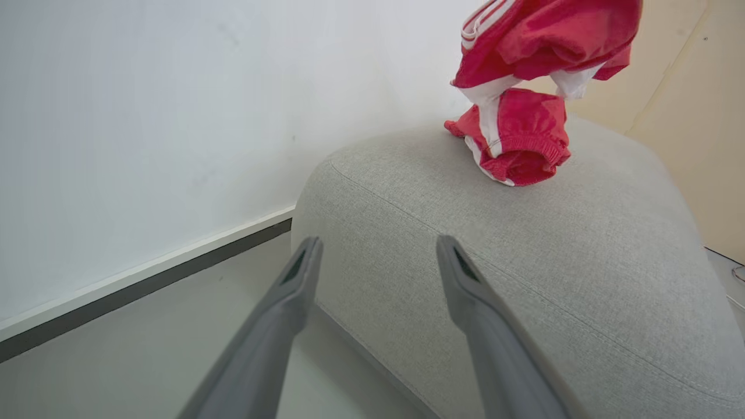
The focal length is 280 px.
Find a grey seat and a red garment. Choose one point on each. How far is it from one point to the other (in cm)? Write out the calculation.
Grey seat: at (580, 242), depth: about 30.1 cm
Red garment: at (518, 159), depth: about 33.1 cm
Gap in the image plane: about 11.0 cm
Depth gap = 33.1 - 30.1 = 3.0 cm
Distance = sqrt(gap in the image plane^2 + depth gap^2) = sqrt(11.0^2 + 3.0^2) = 11.4 cm
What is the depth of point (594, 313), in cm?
25.4
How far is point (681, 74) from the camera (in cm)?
87.0
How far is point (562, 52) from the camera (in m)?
0.264
